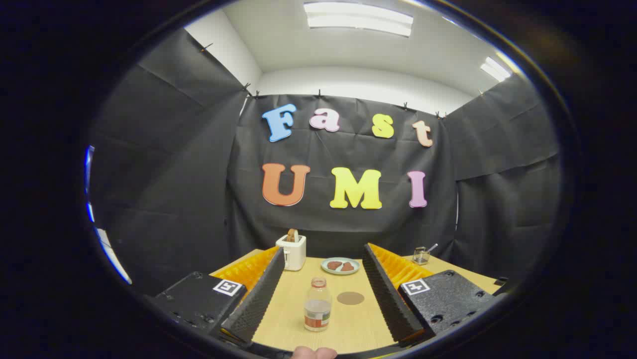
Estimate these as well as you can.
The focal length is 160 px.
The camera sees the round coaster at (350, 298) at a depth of 41 cm.
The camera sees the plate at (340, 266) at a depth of 74 cm.
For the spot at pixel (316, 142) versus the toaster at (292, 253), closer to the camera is the toaster at (292, 253).
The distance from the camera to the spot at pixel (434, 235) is 94 cm.
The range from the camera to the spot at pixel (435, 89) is 150 cm.
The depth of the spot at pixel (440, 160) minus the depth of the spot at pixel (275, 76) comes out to -58 cm.
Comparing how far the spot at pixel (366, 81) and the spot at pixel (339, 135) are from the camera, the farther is the spot at pixel (366, 81).
